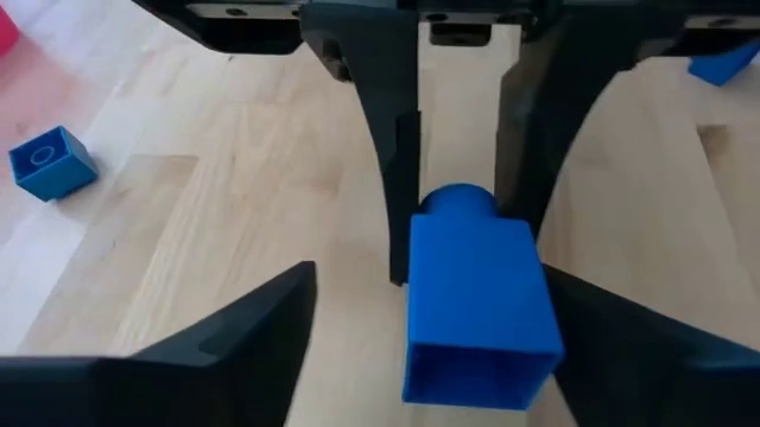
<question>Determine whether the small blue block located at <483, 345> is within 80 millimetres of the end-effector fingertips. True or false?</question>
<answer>true</answer>
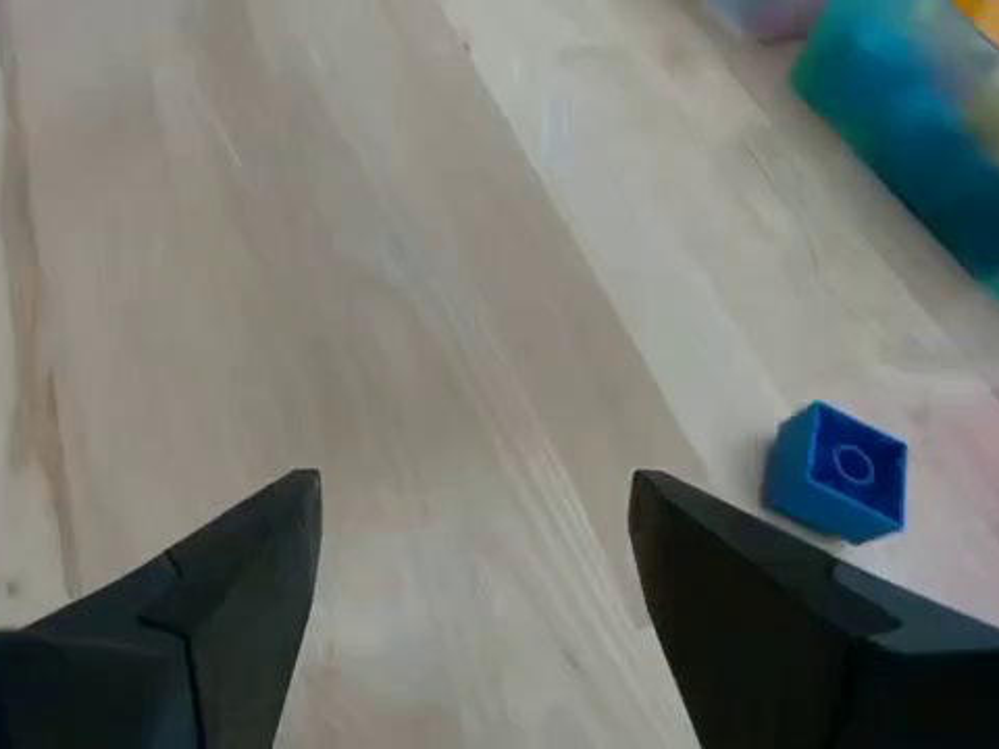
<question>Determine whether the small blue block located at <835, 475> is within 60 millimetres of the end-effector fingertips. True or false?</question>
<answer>false</answer>
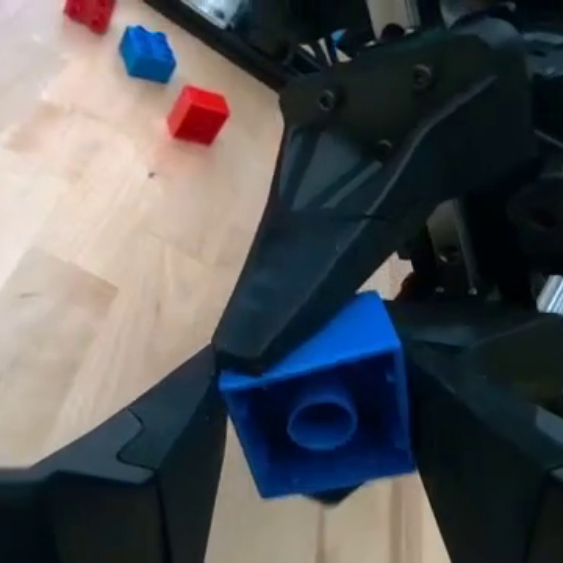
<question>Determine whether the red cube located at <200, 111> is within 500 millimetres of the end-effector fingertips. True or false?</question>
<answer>true</answer>
